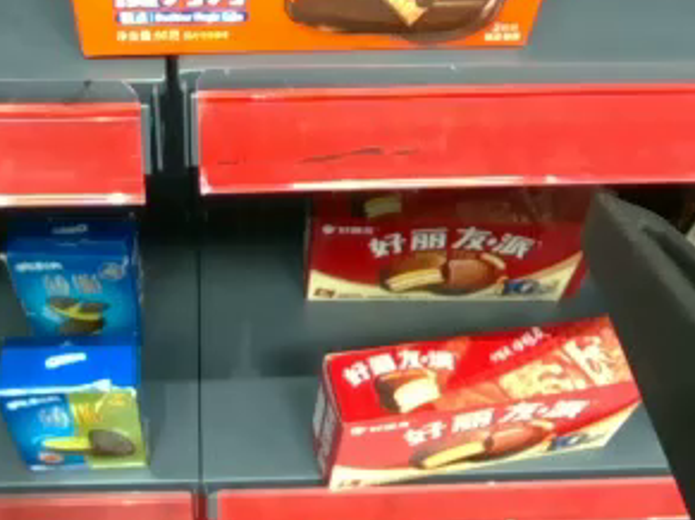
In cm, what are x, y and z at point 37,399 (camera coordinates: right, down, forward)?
(-21.9, 9.9, 52.9)

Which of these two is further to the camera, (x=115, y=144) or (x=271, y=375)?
(x=271, y=375)

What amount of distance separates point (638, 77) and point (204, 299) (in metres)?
0.485

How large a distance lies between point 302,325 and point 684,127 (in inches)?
17.36

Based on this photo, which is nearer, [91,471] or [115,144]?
[115,144]

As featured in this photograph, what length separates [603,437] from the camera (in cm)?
66.9

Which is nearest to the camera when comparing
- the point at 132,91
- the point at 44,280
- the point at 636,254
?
the point at 636,254

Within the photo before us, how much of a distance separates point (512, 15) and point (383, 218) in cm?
35.4

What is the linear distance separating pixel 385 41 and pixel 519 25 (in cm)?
5.3

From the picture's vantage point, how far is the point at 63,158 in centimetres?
30.0

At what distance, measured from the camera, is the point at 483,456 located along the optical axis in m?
0.645

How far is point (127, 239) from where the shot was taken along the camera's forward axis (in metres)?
0.591

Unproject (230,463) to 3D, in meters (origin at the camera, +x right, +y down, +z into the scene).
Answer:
(-0.098, 0.169, 0.642)

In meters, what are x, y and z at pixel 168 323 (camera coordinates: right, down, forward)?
(-0.167, 0.059, 0.712)

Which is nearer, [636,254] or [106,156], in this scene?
[636,254]

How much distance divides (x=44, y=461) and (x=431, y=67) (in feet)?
1.523

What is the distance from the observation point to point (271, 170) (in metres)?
0.321

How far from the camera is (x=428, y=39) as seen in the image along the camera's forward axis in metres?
0.317

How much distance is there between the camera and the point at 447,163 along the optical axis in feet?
1.093

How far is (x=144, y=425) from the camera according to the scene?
1.983 feet

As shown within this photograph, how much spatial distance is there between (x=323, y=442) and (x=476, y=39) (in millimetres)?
386

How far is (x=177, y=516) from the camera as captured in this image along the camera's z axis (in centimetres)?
64.2

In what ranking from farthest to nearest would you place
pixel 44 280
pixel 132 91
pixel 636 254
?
pixel 44 280 > pixel 132 91 > pixel 636 254
